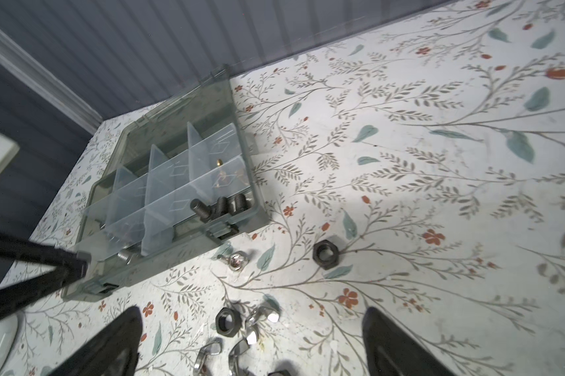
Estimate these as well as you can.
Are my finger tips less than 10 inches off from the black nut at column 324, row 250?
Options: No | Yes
Yes
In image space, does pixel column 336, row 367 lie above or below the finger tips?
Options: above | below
below
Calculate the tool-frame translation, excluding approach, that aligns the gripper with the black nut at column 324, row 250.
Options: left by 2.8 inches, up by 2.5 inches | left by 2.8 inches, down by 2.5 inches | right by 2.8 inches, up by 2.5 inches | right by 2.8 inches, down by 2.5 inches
right by 2.8 inches, down by 2.5 inches
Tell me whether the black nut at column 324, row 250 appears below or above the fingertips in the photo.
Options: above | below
above
